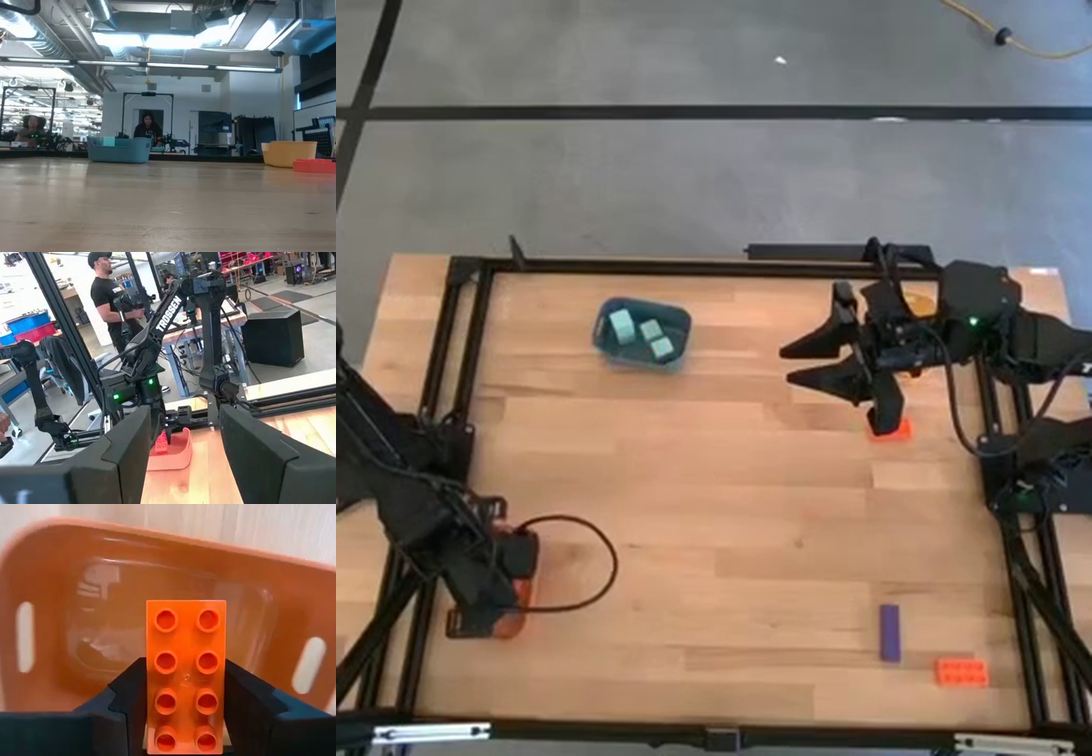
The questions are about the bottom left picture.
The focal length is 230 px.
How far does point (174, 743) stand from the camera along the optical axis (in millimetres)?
91

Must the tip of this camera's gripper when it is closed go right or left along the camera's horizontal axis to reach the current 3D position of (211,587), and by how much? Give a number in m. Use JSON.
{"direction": "right", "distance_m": 0.023}

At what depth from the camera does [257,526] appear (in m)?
0.15

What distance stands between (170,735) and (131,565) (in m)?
0.10

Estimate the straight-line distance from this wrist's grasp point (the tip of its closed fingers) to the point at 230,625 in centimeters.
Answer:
7.1

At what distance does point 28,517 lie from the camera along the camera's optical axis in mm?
123

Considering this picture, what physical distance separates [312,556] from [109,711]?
0.592 feet

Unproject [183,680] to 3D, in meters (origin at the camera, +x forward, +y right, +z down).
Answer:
(0.091, 0.006, 0.020)

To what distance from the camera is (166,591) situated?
15.3cm

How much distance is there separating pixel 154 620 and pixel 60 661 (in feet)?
0.33

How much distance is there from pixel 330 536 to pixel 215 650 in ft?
0.49

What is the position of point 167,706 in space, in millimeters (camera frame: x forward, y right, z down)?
(90, 0, 30)

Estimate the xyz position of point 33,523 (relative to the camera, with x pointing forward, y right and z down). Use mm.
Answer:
(123, -75, -59)

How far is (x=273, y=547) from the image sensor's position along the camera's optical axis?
16.0 cm

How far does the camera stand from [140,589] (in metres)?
0.15

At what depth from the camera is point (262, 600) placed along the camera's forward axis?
6.49 inches

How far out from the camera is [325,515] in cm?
16.4

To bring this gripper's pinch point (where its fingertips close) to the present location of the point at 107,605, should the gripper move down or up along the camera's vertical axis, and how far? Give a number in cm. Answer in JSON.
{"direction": "up", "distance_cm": 3.6}

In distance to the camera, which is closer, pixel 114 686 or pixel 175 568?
pixel 114 686

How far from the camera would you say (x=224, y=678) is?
0.09m

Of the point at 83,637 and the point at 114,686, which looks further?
the point at 83,637

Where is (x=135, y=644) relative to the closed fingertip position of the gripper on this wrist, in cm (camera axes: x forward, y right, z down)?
(5.3, -3.0, -0.9)

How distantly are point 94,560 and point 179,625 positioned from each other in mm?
85

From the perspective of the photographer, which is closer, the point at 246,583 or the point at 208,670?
the point at 208,670

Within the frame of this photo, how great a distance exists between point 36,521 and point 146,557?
0.213ft
